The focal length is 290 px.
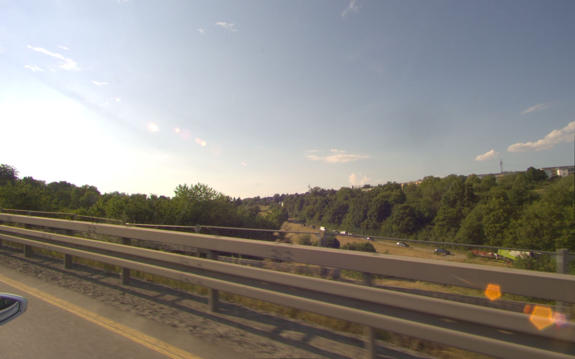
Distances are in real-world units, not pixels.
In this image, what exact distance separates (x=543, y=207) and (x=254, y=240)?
78.6 m

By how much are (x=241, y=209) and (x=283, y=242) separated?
11.4 m

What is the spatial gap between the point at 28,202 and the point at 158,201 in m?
12.5

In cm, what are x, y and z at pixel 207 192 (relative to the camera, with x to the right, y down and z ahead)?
(-1257, 109, 4601)

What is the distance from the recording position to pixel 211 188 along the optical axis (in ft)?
155

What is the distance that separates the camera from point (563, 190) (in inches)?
3120

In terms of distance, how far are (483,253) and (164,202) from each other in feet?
260

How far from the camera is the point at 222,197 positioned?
48.9 m

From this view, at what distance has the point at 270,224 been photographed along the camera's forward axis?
45.2 m

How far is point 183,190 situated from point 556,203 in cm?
9478

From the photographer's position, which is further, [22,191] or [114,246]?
[22,191]

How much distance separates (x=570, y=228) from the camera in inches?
2793

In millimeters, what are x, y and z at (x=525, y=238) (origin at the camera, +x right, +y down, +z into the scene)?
(60737, 13149, 75208)

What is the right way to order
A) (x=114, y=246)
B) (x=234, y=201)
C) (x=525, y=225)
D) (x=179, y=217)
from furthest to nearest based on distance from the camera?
(x=525, y=225) > (x=234, y=201) > (x=179, y=217) > (x=114, y=246)

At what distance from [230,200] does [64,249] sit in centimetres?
4391

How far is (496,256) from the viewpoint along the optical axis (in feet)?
243

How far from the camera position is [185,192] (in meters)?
43.7

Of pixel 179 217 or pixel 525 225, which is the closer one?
pixel 179 217

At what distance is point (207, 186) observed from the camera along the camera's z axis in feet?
154

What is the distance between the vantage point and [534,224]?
74849 millimetres

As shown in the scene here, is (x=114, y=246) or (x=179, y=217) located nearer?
(x=114, y=246)

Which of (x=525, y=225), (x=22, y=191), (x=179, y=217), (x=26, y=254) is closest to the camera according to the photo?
(x=26, y=254)

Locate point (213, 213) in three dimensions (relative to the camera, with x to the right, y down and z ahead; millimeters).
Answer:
(-11720, 4331, 46222)
